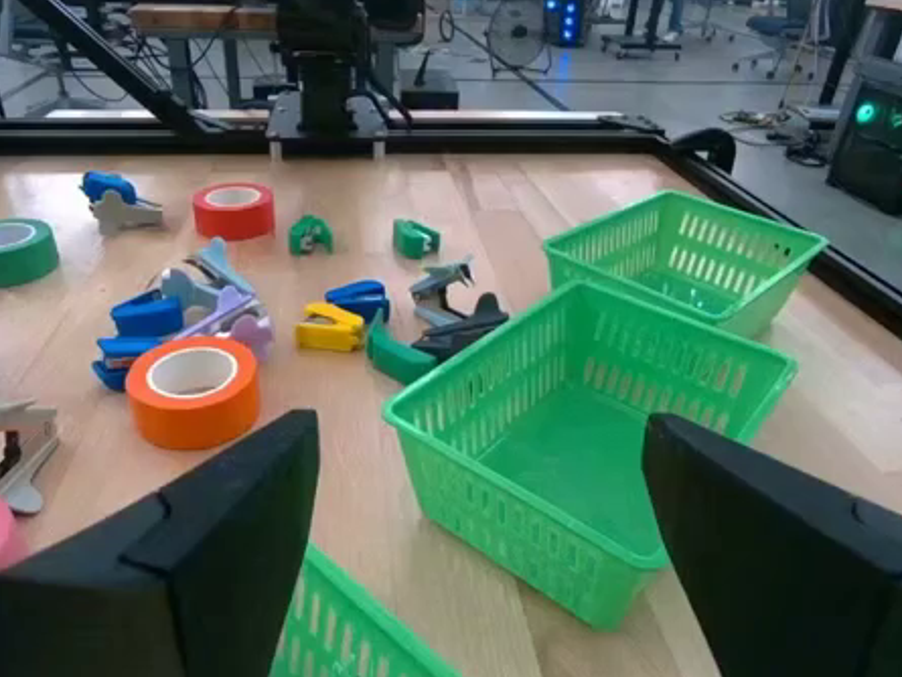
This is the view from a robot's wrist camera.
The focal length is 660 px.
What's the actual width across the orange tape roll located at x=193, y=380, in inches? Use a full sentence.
In reality, the orange tape roll located at x=193, y=380 is 2.3 in wide.
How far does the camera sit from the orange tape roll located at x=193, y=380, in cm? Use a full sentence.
Measured from the camera, the orange tape roll located at x=193, y=380 is 33.5 cm away.
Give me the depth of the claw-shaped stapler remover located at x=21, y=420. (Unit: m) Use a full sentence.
The camera is separated from the claw-shaped stapler remover located at x=21, y=420 by 0.279 m.
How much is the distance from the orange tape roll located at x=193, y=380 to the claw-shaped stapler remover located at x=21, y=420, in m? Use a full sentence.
The estimated distance from the claw-shaped stapler remover located at x=21, y=420 to the orange tape roll located at x=193, y=380 is 0.079 m.
